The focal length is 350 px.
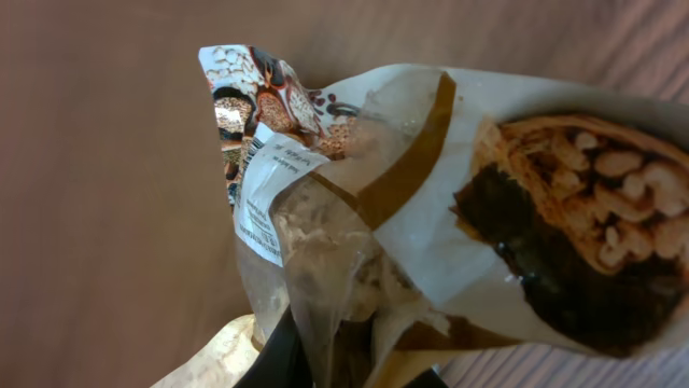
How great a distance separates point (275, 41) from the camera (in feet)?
0.656

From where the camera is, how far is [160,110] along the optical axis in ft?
0.760

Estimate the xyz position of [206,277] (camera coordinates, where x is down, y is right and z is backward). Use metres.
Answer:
(0.059, -0.093, -0.240)

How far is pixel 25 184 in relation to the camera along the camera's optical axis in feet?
0.930

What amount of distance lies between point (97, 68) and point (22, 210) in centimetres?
14.7

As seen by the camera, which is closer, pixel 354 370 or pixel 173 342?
pixel 354 370

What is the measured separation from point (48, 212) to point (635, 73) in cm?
39.3

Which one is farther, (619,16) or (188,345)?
(188,345)

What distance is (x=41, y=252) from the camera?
0.290 metres

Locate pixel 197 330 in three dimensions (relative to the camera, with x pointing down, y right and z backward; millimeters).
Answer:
(99, -103, -249)

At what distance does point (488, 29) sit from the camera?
6.53 inches

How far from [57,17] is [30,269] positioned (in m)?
0.208

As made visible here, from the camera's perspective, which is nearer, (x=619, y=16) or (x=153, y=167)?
(x=619, y=16)

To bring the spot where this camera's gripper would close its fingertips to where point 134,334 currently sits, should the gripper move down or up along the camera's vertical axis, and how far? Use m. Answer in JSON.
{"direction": "down", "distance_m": 0.076}

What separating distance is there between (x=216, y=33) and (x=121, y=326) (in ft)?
0.762

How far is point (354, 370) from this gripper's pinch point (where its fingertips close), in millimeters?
34

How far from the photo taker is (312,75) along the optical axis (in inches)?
7.73

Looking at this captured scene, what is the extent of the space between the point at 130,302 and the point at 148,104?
150 mm

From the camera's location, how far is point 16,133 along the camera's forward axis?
0.278m

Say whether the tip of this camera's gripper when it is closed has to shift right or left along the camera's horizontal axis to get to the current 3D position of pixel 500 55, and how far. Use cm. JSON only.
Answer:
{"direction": "right", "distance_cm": 7.6}

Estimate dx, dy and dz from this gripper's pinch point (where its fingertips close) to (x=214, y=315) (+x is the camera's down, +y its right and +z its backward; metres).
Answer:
(0.051, -0.088, -0.147)

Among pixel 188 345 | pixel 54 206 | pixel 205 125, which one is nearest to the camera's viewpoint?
pixel 205 125

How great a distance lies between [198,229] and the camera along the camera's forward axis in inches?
9.28

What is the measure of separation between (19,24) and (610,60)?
1.250 ft

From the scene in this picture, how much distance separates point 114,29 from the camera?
0.768ft

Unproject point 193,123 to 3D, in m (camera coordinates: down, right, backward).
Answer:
(-0.045, -0.096, -0.225)

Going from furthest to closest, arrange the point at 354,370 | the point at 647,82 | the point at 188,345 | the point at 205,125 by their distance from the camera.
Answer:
1. the point at 188,345
2. the point at 205,125
3. the point at 647,82
4. the point at 354,370
